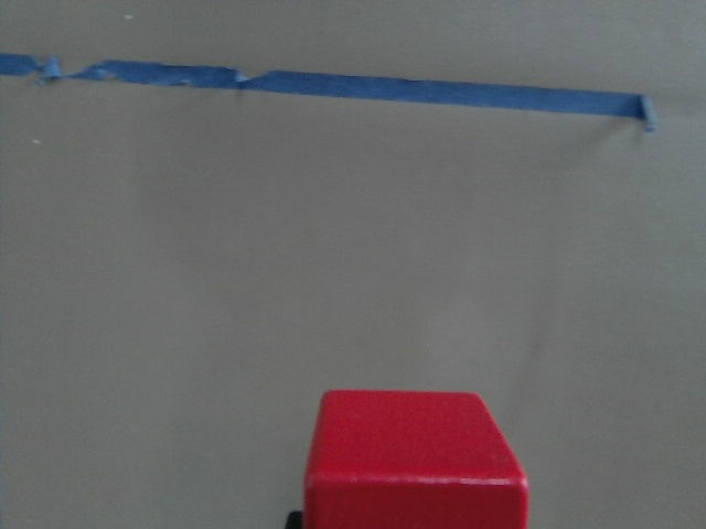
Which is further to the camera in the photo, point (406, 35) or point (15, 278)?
point (15, 278)

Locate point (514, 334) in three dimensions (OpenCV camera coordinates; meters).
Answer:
(0.075, 0.034, 0.238)

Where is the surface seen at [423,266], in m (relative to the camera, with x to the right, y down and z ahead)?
(0.032, 0.002, 0.239)

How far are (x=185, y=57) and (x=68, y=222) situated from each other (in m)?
0.098

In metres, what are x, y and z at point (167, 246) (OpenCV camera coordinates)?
(-0.091, -0.008, 0.248)

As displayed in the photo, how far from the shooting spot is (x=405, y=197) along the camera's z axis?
0.237 meters

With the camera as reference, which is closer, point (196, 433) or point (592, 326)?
point (592, 326)

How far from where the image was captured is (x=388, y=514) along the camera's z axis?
4.03 inches

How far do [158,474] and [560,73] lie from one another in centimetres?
27.3

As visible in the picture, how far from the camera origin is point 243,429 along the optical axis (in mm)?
253

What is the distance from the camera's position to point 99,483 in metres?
0.262

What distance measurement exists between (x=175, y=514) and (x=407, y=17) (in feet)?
0.877

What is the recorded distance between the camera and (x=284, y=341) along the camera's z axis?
24.8 cm

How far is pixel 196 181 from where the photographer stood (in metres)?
0.244

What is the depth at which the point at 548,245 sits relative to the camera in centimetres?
23.4

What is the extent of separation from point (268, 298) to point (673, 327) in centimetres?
18.8

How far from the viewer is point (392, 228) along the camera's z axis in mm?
239

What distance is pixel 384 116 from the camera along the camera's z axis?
0.234 metres

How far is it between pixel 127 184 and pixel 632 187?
0.235m

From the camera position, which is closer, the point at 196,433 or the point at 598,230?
the point at 598,230

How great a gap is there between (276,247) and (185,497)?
13.7 centimetres
